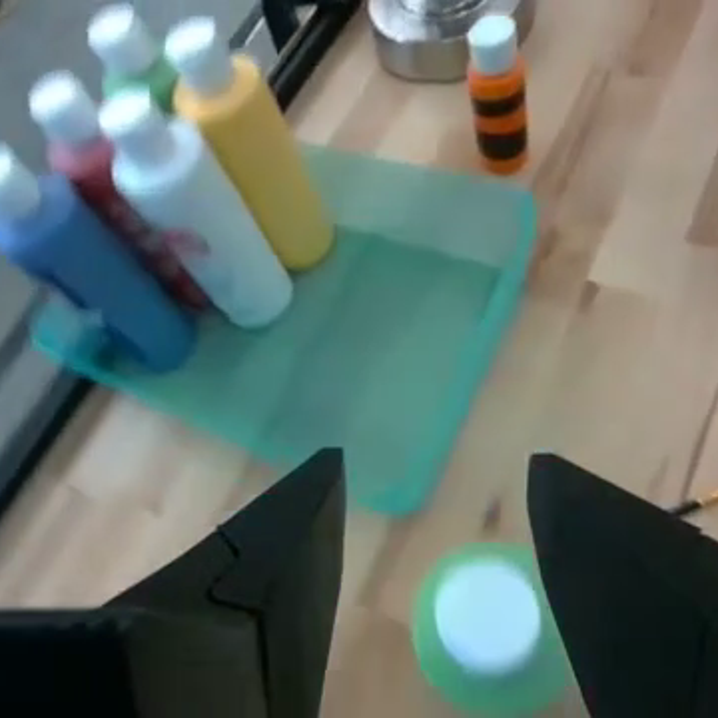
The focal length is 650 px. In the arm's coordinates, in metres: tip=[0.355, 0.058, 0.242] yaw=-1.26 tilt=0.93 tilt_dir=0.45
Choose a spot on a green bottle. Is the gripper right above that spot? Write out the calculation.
Green bottle: at (487, 623)
Where the gripper would land: (467, 581)
Offset right in the image ≈ 0.004 m
Offset up in the image ≈ -0.011 m
Image right, in the arm's axes = (cos(yaw), sin(yaw)) = (cos(-1.26), sin(-1.26)) = (0.306, -0.952)
Image up, in the arm's axes = (-sin(yaw), cos(yaw)) = (0.952, 0.306)
Move = offset right × image right + offset up × image up = 0.004 × (0.306, -0.952) + (-0.011) × (0.952, 0.306) = (-0.009, -0.007) m
New position = tip + move = (0.355, 0.058) + (-0.009, -0.007) = (0.346, 0.051) m
Length of the move = √((-0.009)² + (-0.007)²) = 0.011 m
Lined up (within 0.02 m)? 0.011 < 0.02, so yes
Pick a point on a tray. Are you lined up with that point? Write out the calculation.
Tray: at (421, 369)
Where the gripper would land: (467, 581)
Offset right in the image ≈ -0.026 m
Offset up in the image ≈ 0.161 m
Image right, in the arm's axes = (cos(yaw), sin(yaw)) = (cos(-1.26), sin(-1.26)) = (0.306, -0.952)
Image up, in the arm's axes = (-sin(yaw), cos(yaw)) = (0.952, 0.306)
Move = offset right × image right + offset up × image up = -0.026 × (0.306, -0.952) + 0.161 × (0.952, 0.306) = (0.145, 0.074) m
New position = tip + move = (0.355, 0.058) + (0.145, 0.074) = (0.500, 0.132) m
Length of the move = √(0.145² + 0.074²) = 0.163 m
Lined up (within 0.02 m)? 0.163 ≥ 0.02, so no
